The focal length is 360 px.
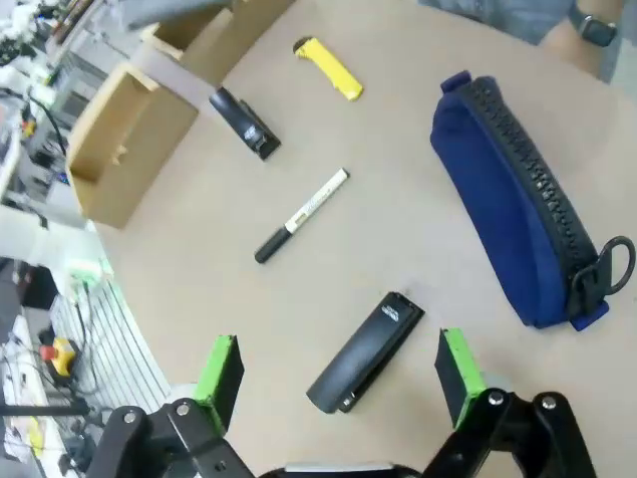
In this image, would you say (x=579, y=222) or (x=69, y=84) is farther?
(x=69, y=84)

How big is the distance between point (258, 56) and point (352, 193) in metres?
0.301

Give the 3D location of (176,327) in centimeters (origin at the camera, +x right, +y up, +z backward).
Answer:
(-18.6, -11.5, -43.5)

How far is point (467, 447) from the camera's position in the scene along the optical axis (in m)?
0.074

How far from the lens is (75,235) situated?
2.446 ft

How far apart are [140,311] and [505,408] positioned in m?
0.506

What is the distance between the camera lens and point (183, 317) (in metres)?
0.434

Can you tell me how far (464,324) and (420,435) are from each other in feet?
0.344

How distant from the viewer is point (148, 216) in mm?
524

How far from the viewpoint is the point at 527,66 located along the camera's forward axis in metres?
0.309

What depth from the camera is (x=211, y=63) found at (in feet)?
1.626

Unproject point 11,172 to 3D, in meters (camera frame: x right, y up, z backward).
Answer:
(-1.967, 0.439, -1.687)

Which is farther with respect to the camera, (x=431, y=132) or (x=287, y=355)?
(x=287, y=355)

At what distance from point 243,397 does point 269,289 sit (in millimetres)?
124

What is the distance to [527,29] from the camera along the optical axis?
1.123 feet

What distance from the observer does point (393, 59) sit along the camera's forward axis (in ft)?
1.277

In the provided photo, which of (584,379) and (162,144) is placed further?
(162,144)

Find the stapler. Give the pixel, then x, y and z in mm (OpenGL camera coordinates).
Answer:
(363, 351), at (36, -91, -279)
